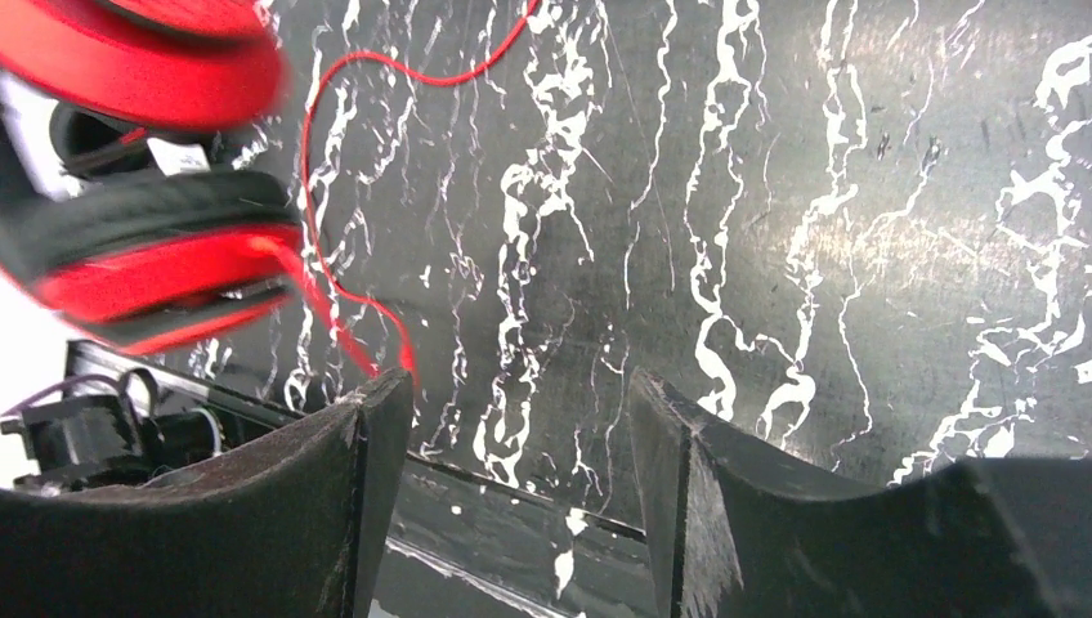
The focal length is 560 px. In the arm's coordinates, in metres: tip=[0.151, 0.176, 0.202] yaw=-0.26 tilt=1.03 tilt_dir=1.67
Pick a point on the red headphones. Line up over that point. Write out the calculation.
Red headphones: pixel (146, 256)
Going straight down, the gripper lands at: (700, 363)
Gap right in the picture ≈ -0.118 m
Gap up in the picture ≈ 0.038 m
Picture right, in the arm's axes = (cos(yaw), sin(yaw)) = (cos(-0.26), sin(-0.26)) = (0.966, -0.257)
Picture up, in the arm's axes = (-sin(yaw), cos(yaw)) = (0.257, 0.966)
Move = gap right * picture right + gap up * picture up = -0.118 * (0.966, -0.257) + 0.038 * (0.257, 0.966) = (-0.104, 0.067) m
New position = tip + move = (0.151, 0.176) + (-0.104, 0.067) = (0.047, 0.243) m
Distance to move = sqrt((-0.104)^2 + 0.067^2) = 0.124 m
Lined up before moving (within 0.02 m)? 0.124 >= 0.02, so no
